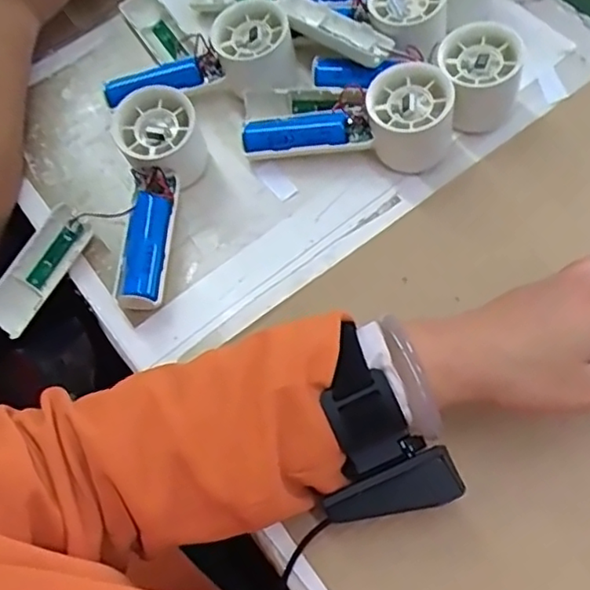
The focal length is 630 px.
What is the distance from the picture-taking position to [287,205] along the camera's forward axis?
0.45 m

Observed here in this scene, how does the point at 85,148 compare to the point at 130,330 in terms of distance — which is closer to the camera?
the point at 130,330

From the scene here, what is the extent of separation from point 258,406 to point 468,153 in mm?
264

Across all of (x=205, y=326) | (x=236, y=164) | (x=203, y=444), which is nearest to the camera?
(x=203, y=444)

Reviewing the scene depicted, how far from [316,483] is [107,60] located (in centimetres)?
37.3

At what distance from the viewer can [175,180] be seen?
17.48 inches

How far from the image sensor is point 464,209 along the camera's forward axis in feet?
1.44

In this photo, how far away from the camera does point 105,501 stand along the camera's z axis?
0.32m

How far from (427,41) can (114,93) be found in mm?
231

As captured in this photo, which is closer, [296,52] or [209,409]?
[209,409]

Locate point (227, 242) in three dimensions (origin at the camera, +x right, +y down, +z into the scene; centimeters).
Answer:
(-4.8, -3.7, 44.4)

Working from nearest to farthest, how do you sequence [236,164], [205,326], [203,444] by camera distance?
[203,444], [205,326], [236,164]

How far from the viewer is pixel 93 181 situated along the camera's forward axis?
0.47 meters

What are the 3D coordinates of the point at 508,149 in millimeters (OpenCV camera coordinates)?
(156, -106, 456)

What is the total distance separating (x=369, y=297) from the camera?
422 mm

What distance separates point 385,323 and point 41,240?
0.25m

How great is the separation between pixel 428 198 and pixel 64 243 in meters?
0.26

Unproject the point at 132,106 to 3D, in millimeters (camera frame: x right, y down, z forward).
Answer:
(-111, -129, 429)

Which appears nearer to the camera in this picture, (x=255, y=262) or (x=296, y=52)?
(x=255, y=262)

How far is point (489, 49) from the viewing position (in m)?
0.45

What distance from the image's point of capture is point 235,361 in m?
0.33

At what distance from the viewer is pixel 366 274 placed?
42.7 centimetres
